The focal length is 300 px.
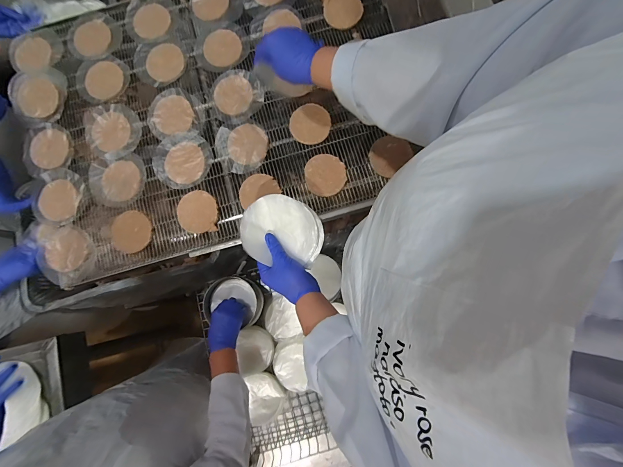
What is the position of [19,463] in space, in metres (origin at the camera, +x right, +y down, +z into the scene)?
(-0.425, 0.335, 0.430)

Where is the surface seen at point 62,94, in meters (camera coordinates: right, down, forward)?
(-0.544, -0.304, 0.645)

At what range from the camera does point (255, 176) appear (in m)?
0.599

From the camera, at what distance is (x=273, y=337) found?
84.9 centimetres

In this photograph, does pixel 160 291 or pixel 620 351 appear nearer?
pixel 620 351

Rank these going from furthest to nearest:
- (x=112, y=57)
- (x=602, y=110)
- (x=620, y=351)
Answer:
1. (x=112, y=57)
2. (x=602, y=110)
3. (x=620, y=351)

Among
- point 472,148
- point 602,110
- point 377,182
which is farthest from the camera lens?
point 377,182

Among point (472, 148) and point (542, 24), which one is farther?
point (542, 24)

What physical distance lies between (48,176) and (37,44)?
32.2cm

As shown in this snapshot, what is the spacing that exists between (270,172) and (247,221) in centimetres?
14.3

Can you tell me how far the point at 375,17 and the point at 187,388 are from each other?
38.37 inches

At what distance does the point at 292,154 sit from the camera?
612mm

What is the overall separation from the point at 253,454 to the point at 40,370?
2.013 ft

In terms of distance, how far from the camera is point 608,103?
0.459ft

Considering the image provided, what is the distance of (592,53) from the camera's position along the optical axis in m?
0.154

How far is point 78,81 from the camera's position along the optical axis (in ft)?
2.177

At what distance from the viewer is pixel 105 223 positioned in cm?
60.9

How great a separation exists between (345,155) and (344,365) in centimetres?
39.9

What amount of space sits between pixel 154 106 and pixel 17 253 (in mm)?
452

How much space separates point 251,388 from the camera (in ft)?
2.641

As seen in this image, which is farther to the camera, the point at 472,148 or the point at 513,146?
the point at 472,148

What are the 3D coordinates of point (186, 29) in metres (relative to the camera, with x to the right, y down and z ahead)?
(-0.285, -0.464, 0.672)

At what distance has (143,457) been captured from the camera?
469mm
